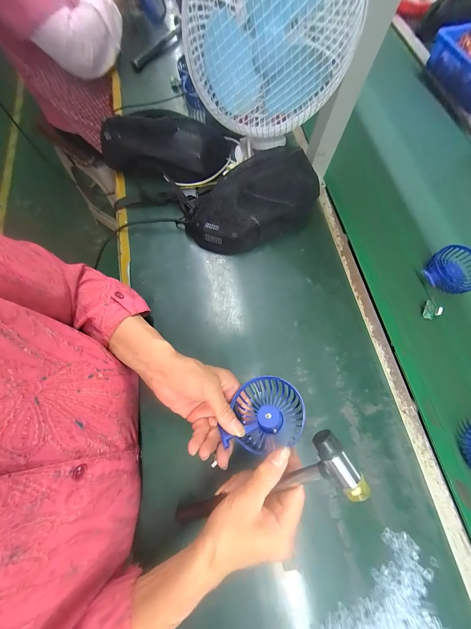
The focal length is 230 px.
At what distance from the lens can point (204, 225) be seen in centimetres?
41.1

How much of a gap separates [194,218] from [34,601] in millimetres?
477

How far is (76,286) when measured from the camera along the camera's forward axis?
12.52 inches

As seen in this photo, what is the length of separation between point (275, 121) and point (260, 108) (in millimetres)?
33

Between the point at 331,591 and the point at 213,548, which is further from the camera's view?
the point at 331,591

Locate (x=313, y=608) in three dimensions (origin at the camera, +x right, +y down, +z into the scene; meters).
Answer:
(0.098, 0.366, 0.285)

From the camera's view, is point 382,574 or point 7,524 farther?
point 382,574

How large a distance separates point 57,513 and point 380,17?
0.62 meters

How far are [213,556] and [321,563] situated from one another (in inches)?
7.64

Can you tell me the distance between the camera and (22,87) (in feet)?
2.23

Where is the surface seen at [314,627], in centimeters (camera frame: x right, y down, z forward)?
(9.7, 38.1, 27.9)

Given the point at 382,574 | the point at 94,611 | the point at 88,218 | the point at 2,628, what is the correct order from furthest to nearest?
the point at 88,218
the point at 382,574
the point at 94,611
the point at 2,628

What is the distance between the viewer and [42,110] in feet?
2.34

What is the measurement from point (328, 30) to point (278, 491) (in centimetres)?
49.2

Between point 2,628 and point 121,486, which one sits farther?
point 121,486

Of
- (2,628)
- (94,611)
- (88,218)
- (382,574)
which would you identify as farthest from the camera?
(88,218)

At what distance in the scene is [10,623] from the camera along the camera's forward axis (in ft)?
0.57

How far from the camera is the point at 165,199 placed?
1.510 feet

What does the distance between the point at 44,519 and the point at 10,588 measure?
38 millimetres

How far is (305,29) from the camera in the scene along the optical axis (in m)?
0.24

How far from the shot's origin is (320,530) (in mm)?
308

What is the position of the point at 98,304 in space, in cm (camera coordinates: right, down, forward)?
(-18.6, -1.3, 31.0)

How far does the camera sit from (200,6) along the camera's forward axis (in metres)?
0.27
